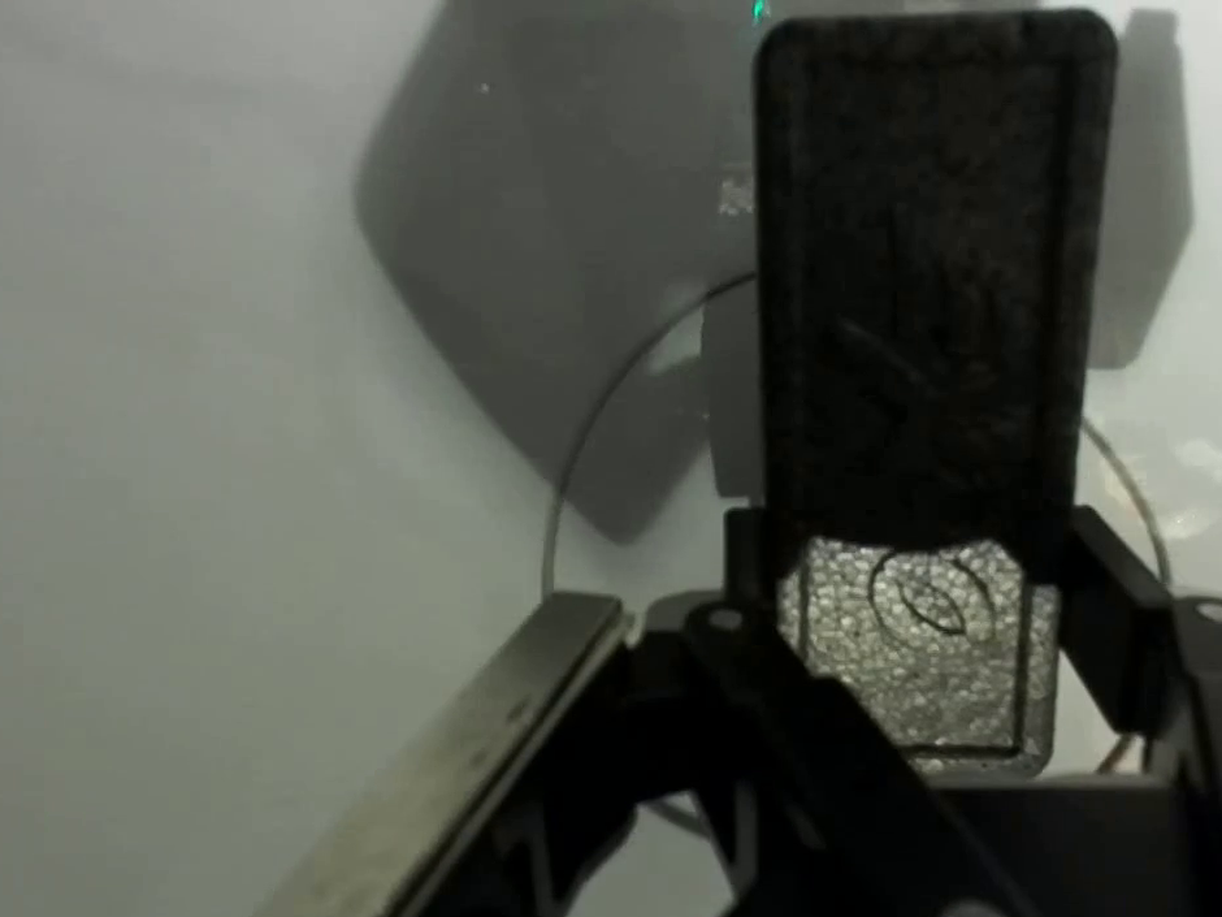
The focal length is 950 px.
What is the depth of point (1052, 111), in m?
0.128
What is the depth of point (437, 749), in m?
0.097
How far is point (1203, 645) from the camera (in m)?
0.118
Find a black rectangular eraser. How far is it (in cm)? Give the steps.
Pixel: (934, 115)
Endpoints: (761, 293), (1091, 293)
Size in the image = 1091 - 761 = 330 px
True size ≈ 4.7 cm
Depth = focal length × true size / size in the image = 950 × 4.7 / 330 = 13.5 cm
